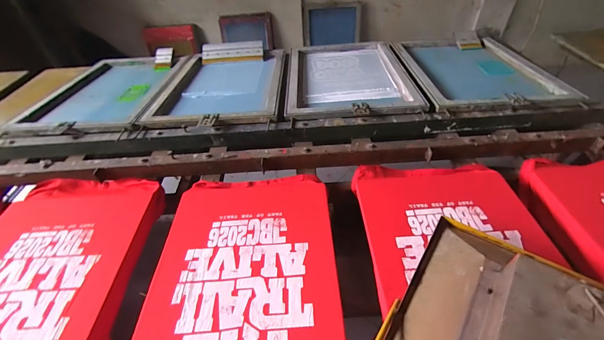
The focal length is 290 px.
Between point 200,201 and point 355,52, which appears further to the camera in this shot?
point 355,52

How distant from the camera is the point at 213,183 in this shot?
0.829 m

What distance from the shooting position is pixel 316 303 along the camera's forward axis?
57.3 centimetres

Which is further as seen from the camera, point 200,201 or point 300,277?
point 200,201

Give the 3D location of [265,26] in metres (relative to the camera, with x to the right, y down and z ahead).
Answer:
(-0.296, -1.160, 2.341)

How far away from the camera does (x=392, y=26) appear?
2.324m

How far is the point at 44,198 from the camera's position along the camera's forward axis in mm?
798

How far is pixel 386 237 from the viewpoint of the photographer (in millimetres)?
674

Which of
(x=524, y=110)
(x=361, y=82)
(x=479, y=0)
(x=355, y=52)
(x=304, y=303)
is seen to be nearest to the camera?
(x=304, y=303)

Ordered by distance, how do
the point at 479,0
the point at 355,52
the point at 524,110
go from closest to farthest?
the point at 524,110, the point at 355,52, the point at 479,0

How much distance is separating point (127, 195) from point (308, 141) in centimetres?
55.5

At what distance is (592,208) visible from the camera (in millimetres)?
700

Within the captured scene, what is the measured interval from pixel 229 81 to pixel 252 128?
37.9cm

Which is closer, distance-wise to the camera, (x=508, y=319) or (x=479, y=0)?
(x=508, y=319)

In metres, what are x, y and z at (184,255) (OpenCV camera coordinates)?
(-0.269, 0.196, 0.660)

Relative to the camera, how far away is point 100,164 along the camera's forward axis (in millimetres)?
834

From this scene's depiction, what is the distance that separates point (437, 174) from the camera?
0.838m

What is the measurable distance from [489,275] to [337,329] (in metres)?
0.281

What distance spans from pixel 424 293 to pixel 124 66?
149.2cm

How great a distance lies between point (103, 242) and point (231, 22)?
2049 millimetres

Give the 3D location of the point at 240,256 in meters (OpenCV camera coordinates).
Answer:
(-0.139, 0.196, 0.656)

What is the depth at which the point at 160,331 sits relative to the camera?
1.777 feet

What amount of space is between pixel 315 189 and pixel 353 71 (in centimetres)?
64.1
